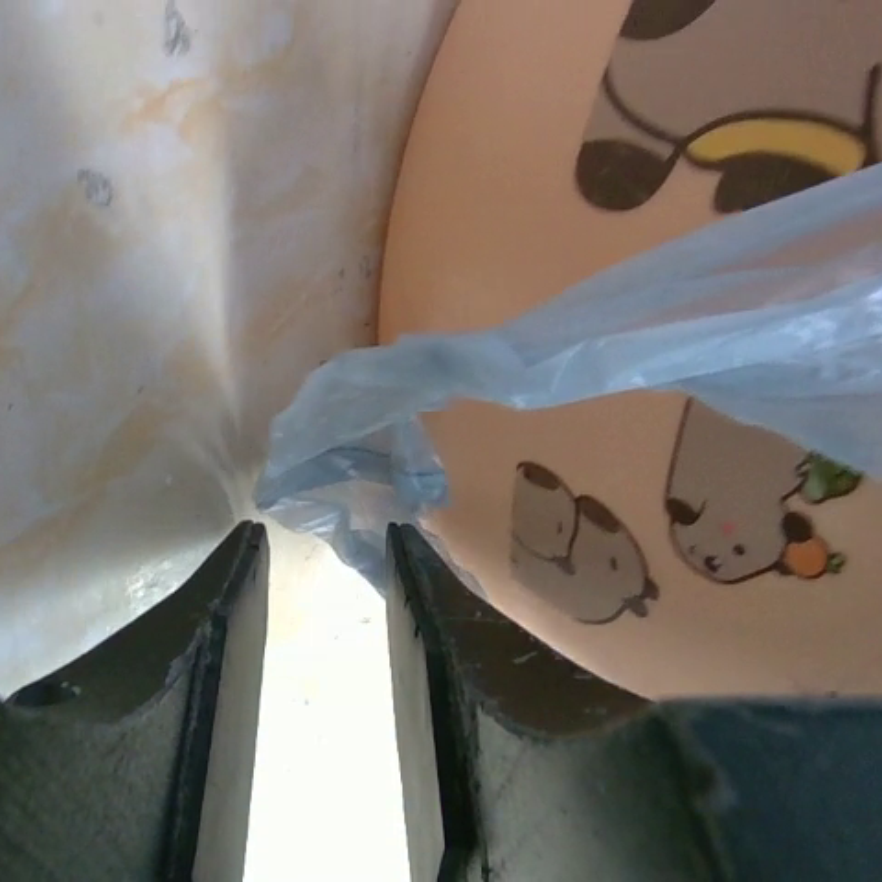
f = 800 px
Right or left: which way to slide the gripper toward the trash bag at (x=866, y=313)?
right
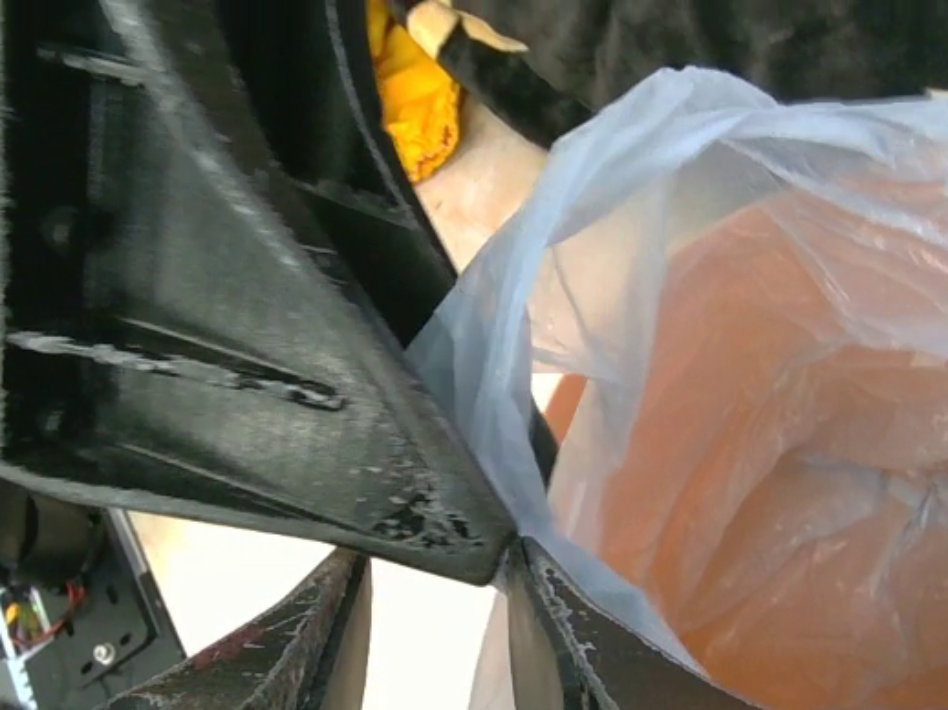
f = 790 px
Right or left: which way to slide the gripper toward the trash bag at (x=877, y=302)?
right
